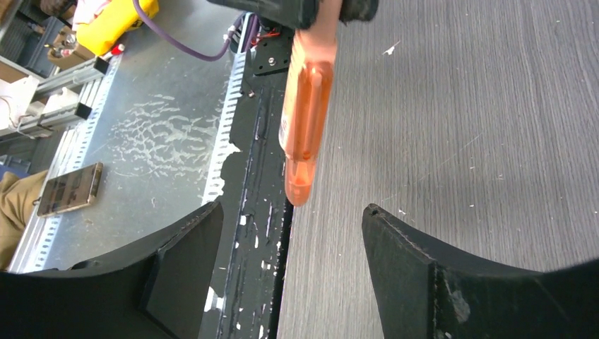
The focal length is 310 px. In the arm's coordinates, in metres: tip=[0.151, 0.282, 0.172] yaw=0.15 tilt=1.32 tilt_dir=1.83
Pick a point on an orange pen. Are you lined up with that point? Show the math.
Orange pen: at (315, 40)
Spot straight below the gripper: (364, 258)
Offset right in the picture ~ 0.041 m (measured parallel to the ground, though from here the point appears left of the landing spot)
Offset up in the picture ~ 0.025 m
Picture right, in the arm's axes = (cos(yaw), sin(yaw)) = (cos(0.15), sin(0.15)) = (0.989, 0.149)
Picture up, in the arm's axes = (-sin(yaw), cos(yaw)) = (-0.149, 0.989)
Move = offset right * picture right + offset up * picture up = 0.041 * (0.989, 0.149) + 0.025 * (-0.149, 0.989) = (0.037, 0.031) m
Goal = tip + move = (0.151, 0.282) + (0.037, 0.031) = (0.188, 0.313) m
Length of the move = sqrt(0.037**2 + 0.031**2) = 0.048 m
Lined up (within 0.02 m)? 0.048 >= 0.02, so no
